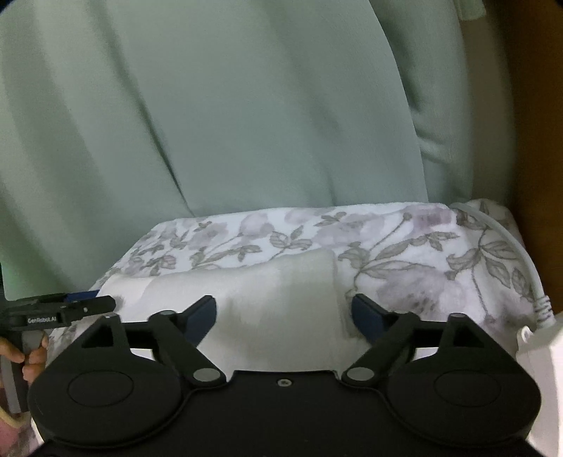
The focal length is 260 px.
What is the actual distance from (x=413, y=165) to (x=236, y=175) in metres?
0.219

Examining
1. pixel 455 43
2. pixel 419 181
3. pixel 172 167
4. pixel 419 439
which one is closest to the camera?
pixel 419 439

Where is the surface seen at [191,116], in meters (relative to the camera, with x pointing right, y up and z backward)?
(-0.122, 0.157, -0.297)

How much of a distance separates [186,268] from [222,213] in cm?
11.5

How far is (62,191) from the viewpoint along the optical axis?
0.380 metres

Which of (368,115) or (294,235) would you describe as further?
(294,235)

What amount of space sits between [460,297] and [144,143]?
47.7 cm

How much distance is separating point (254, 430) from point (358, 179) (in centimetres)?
25.7

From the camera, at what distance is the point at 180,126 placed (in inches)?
12.49

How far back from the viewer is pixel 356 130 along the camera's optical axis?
230 millimetres

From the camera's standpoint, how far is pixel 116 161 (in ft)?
1.317

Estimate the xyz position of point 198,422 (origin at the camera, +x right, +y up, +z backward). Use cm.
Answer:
(-1.8, -3.7, -4.1)

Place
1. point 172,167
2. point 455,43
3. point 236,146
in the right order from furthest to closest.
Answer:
point 172,167, point 236,146, point 455,43

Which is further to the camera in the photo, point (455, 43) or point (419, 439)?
point (455, 43)

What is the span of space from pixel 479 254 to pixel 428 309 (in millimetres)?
71

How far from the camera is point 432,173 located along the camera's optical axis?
22.6 centimetres

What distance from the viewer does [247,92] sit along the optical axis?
0.247m

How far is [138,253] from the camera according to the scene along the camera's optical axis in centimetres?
44.4

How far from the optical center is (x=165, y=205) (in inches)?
18.16

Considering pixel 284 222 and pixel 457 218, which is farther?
pixel 284 222

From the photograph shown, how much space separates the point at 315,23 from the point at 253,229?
0.255 m

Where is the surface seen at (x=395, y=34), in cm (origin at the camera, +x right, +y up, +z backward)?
(9.1, 17.0, -15.5)

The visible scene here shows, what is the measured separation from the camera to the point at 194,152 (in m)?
0.342
